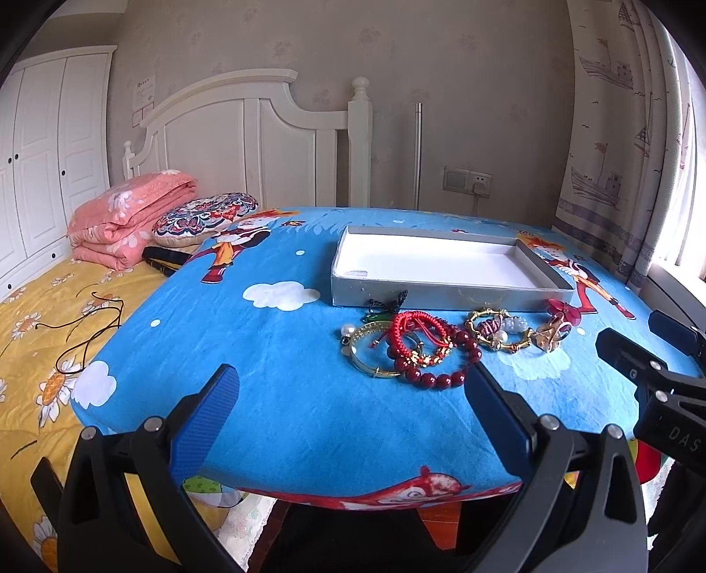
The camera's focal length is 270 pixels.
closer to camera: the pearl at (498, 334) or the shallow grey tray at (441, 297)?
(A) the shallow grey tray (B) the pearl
B
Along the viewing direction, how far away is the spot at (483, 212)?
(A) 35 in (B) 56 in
A
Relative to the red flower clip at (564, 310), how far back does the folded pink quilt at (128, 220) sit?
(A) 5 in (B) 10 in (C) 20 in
C
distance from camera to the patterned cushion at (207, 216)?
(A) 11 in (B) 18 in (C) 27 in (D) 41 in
C
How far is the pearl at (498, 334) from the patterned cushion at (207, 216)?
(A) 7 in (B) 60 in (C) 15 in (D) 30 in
D
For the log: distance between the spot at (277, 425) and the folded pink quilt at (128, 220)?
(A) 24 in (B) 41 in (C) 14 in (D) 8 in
B
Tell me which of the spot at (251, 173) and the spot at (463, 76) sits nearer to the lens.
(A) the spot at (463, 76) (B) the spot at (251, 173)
A
